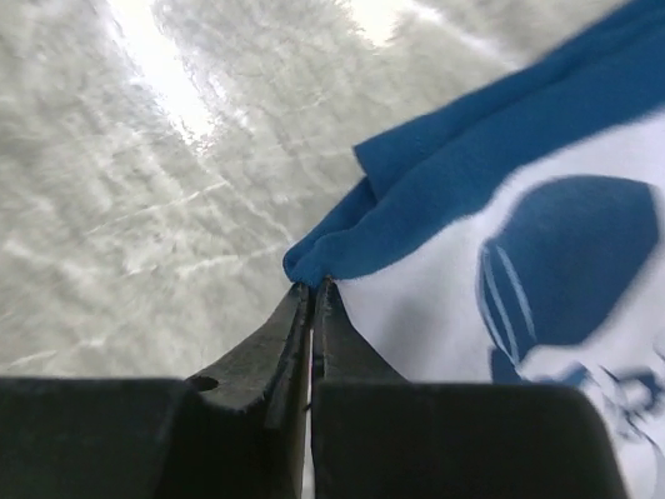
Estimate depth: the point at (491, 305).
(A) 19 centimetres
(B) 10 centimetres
(A)
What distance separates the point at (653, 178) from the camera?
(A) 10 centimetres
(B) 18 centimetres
(B)
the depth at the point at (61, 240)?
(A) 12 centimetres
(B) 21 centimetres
(B)
